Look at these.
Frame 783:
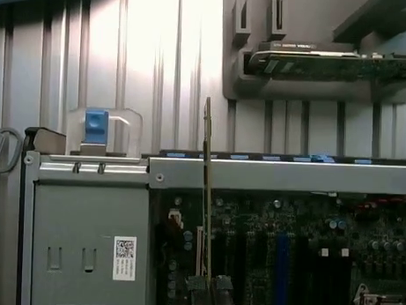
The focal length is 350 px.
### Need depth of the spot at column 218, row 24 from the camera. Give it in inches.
Depth: 15 inches.

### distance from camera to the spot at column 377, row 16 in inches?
Roughly 13 inches from the viewpoint.

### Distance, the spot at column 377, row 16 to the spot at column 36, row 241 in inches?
About 13 inches apart.

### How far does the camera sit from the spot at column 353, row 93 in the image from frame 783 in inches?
Depth: 15 inches.

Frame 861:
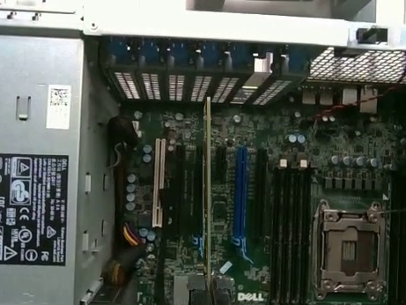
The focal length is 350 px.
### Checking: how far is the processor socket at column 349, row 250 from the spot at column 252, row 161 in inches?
Around 5 inches, point to point.

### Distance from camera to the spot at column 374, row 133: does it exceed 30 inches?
No.

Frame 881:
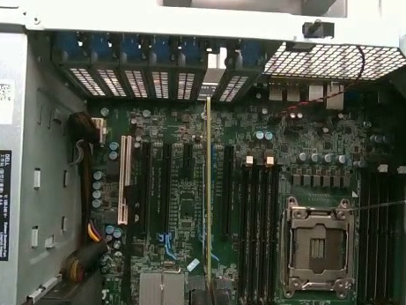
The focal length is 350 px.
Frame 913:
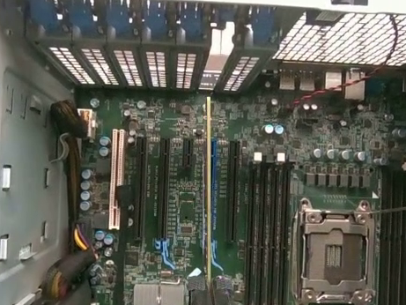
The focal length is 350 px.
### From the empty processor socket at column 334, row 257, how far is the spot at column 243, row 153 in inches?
Around 5 inches.

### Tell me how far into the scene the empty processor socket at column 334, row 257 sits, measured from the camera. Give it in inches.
Somewhere near 12 inches.

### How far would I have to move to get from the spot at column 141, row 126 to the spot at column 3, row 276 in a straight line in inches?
The distance is about 7 inches.

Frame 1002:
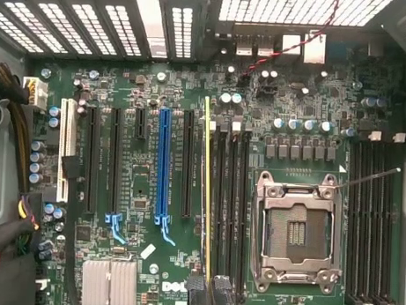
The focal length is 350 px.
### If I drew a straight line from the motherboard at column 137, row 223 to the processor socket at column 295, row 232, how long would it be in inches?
Close to 5 inches.

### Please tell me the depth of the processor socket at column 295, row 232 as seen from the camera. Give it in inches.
Close to 12 inches.

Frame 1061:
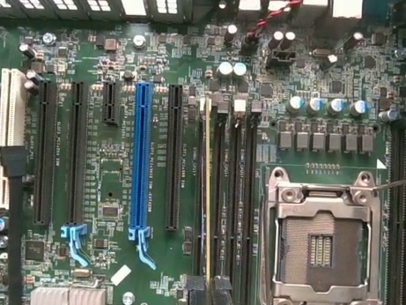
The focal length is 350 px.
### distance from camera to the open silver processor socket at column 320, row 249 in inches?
The depth is 9 inches.

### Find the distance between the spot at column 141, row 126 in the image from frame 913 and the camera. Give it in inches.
Around 12 inches.

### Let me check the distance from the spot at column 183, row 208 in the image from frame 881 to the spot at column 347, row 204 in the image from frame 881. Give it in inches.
It's about 7 inches.

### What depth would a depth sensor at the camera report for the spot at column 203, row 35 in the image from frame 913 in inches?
Depth: 8 inches.

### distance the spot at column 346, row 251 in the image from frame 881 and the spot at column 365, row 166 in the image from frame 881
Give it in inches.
Best guess: 4 inches.

